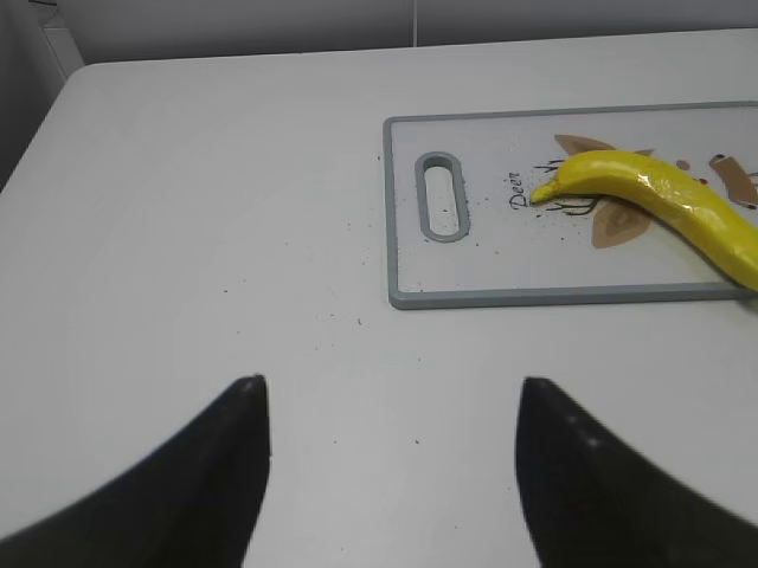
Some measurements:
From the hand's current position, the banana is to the right.
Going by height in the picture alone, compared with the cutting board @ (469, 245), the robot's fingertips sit lower.
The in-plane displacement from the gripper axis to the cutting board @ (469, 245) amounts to 0.06 m right and 0.07 m down.
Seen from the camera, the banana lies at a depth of 0.45 m.
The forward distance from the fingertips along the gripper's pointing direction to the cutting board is 0.33 m.
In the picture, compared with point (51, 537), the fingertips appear higher.
